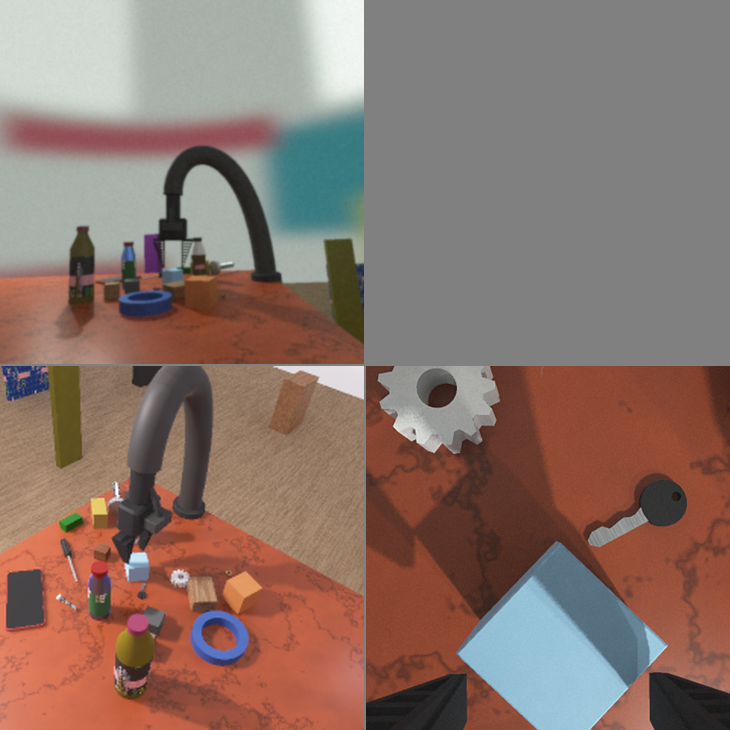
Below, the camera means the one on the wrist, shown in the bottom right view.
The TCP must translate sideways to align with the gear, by 1.9 inches to the left.
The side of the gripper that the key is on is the right.
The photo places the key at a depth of 6.1 inches.
